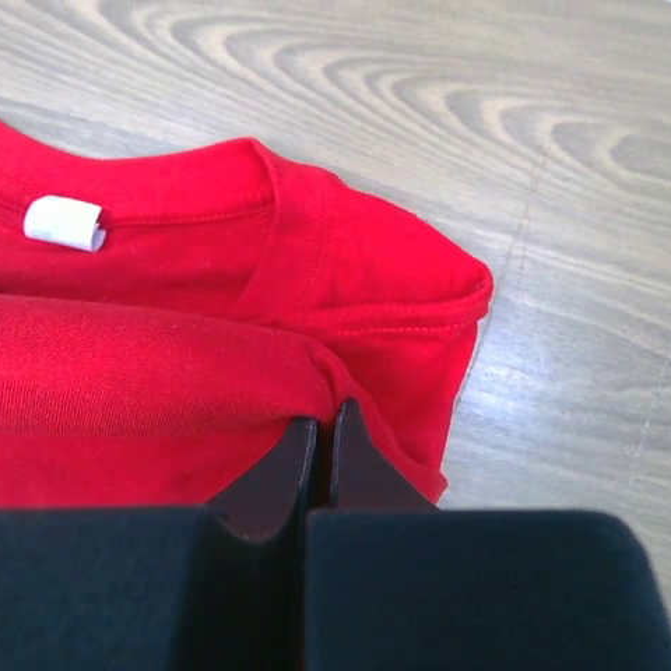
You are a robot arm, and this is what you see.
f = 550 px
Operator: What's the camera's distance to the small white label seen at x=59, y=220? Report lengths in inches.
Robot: 7.6 inches.
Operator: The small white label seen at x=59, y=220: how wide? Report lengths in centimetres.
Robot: 1.7 centimetres.
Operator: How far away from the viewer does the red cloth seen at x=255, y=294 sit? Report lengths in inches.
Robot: 7.7 inches.
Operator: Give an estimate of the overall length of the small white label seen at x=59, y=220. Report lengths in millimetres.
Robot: 26 millimetres.
